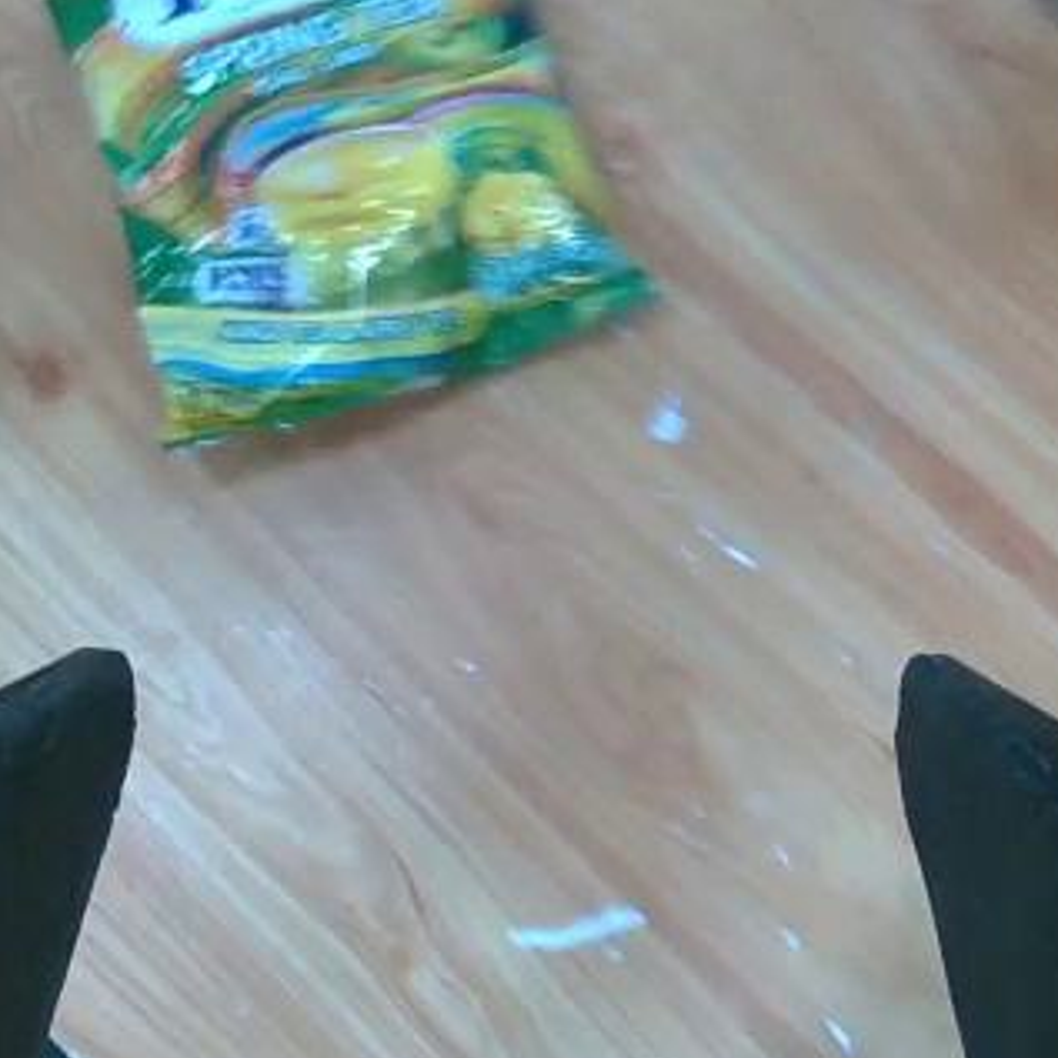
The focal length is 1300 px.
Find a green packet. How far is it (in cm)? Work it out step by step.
Pixel: (362, 198)
Edge pixels: (125, 223), (557, 96)
Span in pixels = √((557 − 125)² + (223 − 96)²) = 450 px
Actual span ≈ 12.2 cm
Depth = focal length × actual span ÷ span in pixels = 1300 × 12.2 ÷ 450 = 35.2 cm
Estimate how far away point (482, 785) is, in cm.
33.9
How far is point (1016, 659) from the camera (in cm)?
34.9
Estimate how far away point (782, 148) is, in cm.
37.9
